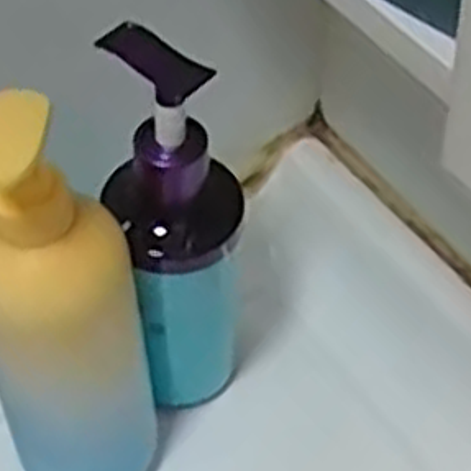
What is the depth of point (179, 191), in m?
0.515
